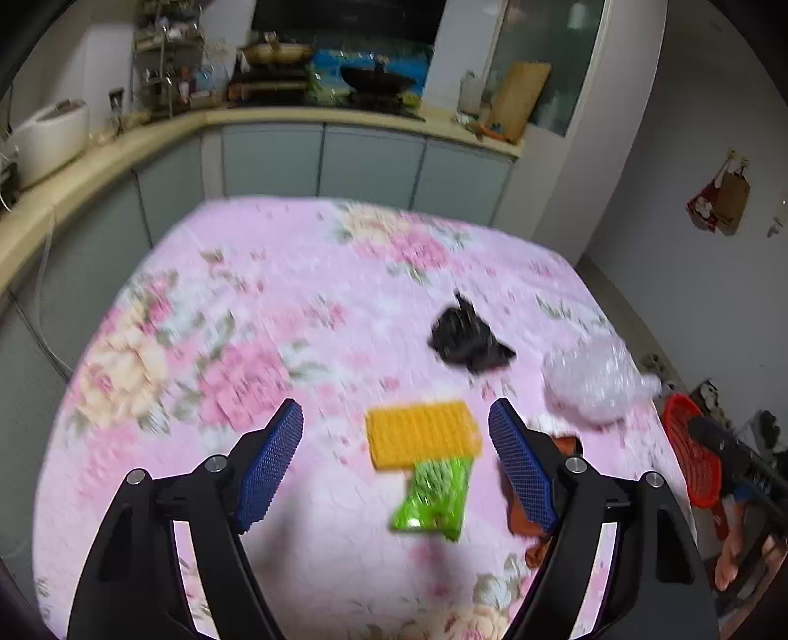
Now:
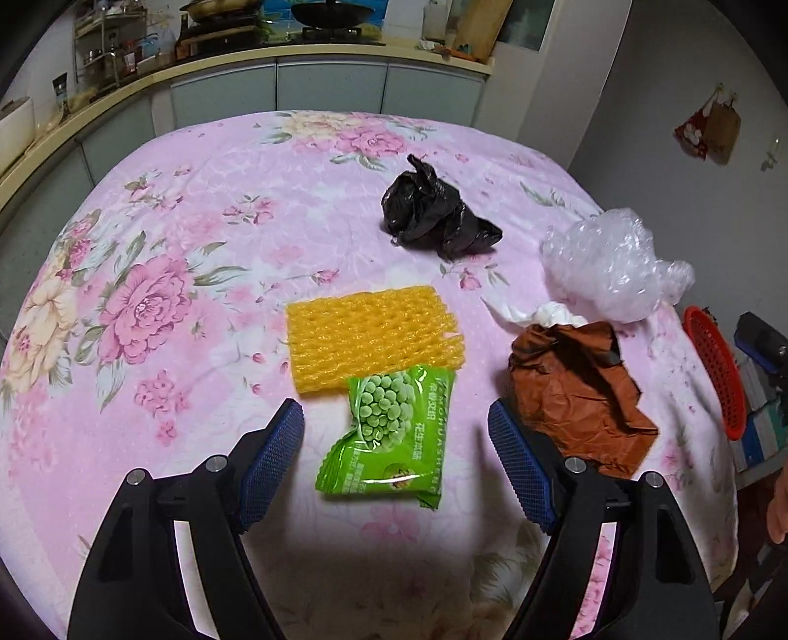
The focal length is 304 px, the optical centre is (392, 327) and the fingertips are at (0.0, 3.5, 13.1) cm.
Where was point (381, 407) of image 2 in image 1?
[431, 480]
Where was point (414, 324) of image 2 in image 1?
[452, 428]
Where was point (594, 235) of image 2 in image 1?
[582, 363]
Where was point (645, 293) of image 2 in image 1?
[616, 405]
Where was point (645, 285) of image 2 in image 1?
[617, 399]
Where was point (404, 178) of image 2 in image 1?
[450, 311]
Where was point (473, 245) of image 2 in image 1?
[494, 363]
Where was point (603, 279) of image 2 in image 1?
[585, 396]
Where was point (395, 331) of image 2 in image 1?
[440, 431]
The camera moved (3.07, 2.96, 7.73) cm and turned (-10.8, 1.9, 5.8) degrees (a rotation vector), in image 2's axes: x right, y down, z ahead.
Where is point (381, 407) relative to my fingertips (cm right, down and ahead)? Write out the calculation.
Same point in image 1: (431, 480)
Lens distortion: too large to triangulate
Depth ~ 11.0 cm
Right of the camera = (x - centre x) * depth / focal length = (381 - 392) * 11.0 / 304 = -0.4 cm
Down from the camera = (y - centre y) * depth / focal length = (407 - 327) * 11.0 / 304 = 2.9 cm
From the fingertips = (right, down, depth) - fingertips = (-0.4, 2.9, 11.0) - (0.0, 3.5, 13.1) = (-0.4, -0.6, -2.1) cm
Between the fingers? maybe
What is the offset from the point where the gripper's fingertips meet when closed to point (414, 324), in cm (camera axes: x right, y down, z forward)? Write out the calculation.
Same point in image 1: (452, 428)
Lens distortion: too large to triangulate
Depth ~ 14.0 cm
Right of the camera = (x - centre x) * depth / focal length = (414 - 392) * 14.0 / 304 = 1.0 cm
Down from the camera = (y - centre y) * depth / focal length = (324 - 327) * 14.0 / 304 = -0.1 cm
From the fingertips = (right, down, depth) - fingertips = (1.0, -0.1, 14.0) - (0.0, 3.5, 13.1) = (1.0, -3.6, 0.9) cm
Between the fingers? no
